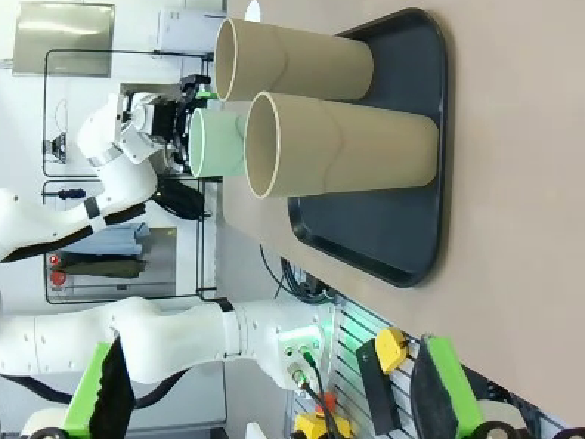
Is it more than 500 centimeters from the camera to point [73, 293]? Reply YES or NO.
NO
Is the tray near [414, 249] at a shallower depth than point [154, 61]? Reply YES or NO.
YES
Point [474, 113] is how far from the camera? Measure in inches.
16.4 inches
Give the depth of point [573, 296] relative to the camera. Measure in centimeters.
32.9 centimeters
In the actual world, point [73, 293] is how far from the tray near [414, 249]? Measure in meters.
3.863 meters
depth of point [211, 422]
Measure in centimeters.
453.1 centimeters
